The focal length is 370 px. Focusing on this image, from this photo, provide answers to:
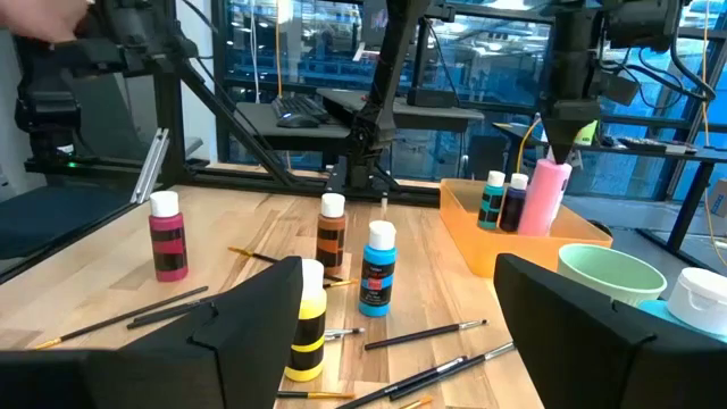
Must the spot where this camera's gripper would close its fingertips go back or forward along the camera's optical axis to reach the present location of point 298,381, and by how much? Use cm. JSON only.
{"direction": "forward", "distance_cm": 19.2}

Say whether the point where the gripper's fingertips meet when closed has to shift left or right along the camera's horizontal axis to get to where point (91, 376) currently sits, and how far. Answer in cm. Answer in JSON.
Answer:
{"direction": "left", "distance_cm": 3.7}

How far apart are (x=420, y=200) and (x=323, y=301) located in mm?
476

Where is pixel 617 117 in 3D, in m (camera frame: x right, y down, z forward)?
(2.335, -0.814, 3.446)

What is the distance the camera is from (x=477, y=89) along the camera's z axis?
11.504 feet

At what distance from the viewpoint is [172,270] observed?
1.353ft

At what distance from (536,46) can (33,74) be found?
3.687 meters

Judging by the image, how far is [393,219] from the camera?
656 mm

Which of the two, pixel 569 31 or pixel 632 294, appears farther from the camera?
pixel 569 31

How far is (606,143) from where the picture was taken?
2213 millimetres

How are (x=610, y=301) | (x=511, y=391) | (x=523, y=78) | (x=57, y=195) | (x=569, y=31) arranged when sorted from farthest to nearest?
(x=523, y=78), (x=57, y=195), (x=569, y=31), (x=511, y=391), (x=610, y=301)

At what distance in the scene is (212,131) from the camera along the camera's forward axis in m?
2.435

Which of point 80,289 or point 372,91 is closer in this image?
point 80,289

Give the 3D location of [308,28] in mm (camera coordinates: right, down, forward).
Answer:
(-524, -1483, 3109)

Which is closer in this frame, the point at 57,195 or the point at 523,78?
the point at 57,195

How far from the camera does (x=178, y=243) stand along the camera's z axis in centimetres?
41.1

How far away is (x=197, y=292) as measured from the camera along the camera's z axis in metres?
0.400

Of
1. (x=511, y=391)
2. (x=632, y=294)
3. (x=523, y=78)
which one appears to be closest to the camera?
(x=632, y=294)

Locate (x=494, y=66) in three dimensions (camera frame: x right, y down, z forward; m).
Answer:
(1.170, -1.290, 3.445)

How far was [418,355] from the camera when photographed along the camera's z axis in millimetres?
345

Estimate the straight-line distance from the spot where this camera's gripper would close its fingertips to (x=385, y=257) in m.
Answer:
0.258

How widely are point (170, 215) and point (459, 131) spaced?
107.4 centimetres

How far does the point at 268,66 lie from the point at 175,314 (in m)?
3.232

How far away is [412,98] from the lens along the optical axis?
1.370 meters

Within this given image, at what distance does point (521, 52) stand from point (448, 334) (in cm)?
365.3

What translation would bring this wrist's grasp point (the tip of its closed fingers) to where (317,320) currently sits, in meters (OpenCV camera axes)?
(-0.052, 0.073, 0.178)

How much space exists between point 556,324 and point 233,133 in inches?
27.89
